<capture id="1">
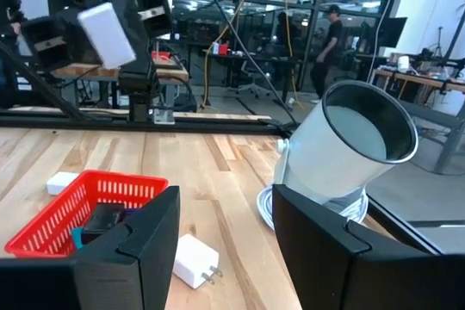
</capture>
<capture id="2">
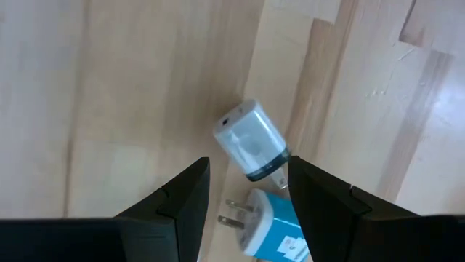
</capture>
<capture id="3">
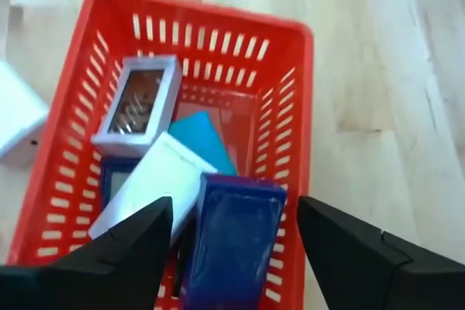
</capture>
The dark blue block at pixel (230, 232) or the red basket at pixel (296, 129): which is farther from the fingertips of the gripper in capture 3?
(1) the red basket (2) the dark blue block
1
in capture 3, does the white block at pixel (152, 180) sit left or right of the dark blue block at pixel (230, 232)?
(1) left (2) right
1
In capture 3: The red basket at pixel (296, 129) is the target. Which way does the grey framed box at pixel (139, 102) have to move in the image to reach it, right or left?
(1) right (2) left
1
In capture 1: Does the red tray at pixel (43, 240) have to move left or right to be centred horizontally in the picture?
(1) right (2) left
1
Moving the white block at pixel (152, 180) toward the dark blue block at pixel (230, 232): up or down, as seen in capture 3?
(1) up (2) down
2
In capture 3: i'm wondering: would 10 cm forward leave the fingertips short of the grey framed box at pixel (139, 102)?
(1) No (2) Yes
1
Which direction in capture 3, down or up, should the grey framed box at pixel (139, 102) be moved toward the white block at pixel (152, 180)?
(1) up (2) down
2
